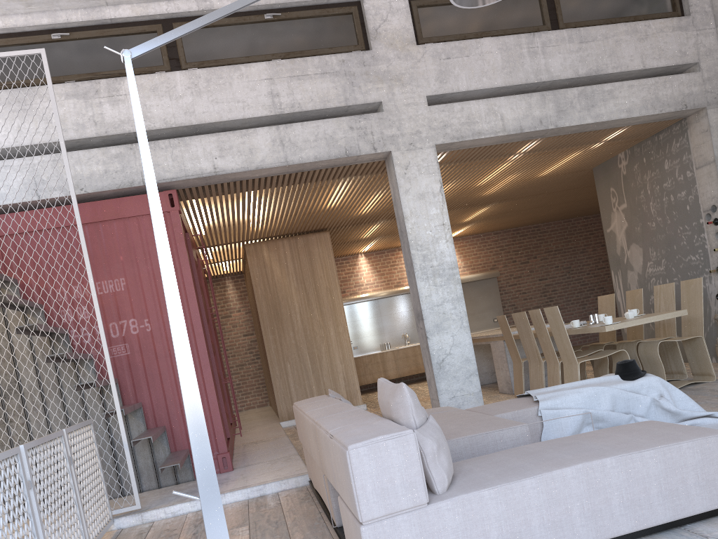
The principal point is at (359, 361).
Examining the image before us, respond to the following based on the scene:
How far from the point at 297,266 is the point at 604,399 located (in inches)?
263

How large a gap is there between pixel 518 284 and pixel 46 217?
11.8 m

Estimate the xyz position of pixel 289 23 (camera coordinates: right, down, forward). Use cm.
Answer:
(-77, -375, 682)

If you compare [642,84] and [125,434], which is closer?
[125,434]

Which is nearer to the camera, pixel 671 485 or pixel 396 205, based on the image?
pixel 671 485

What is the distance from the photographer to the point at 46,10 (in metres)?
6.26

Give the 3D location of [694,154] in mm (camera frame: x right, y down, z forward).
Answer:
(4370, -2709, 8008)

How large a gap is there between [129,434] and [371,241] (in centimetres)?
805

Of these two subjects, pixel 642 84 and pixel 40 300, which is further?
pixel 642 84

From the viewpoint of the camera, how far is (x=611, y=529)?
9.82 feet

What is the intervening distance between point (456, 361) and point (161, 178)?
378 centimetres

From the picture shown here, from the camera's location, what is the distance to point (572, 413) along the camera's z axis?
4.94m

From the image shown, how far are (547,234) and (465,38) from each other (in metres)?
9.37

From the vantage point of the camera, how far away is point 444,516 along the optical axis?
2.83 meters

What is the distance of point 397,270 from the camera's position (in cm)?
1507

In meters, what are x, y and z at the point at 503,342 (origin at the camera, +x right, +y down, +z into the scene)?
(2.13, -0.29, 9.09)

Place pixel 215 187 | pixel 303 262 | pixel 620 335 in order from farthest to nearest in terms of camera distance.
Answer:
1. pixel 620 335
2. pixel 303 262
3. pixel 215 187

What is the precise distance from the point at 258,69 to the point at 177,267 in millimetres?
2316

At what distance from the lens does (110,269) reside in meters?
6.49

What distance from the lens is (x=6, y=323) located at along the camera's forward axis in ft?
20.3

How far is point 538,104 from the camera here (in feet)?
23.8

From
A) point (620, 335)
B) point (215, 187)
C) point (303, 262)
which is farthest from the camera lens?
point (620, 335)

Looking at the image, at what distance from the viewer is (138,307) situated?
21.5 ft
